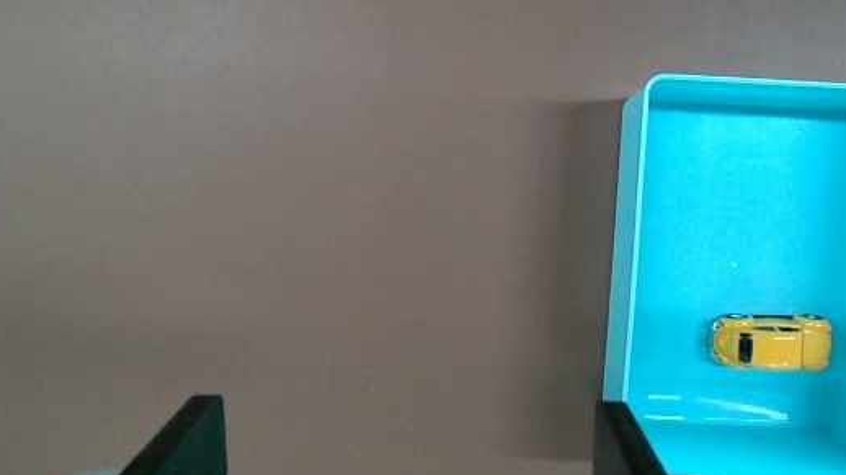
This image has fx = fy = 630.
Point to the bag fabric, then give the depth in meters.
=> Not visible
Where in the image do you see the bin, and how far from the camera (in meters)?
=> (629, 248), 0.49m
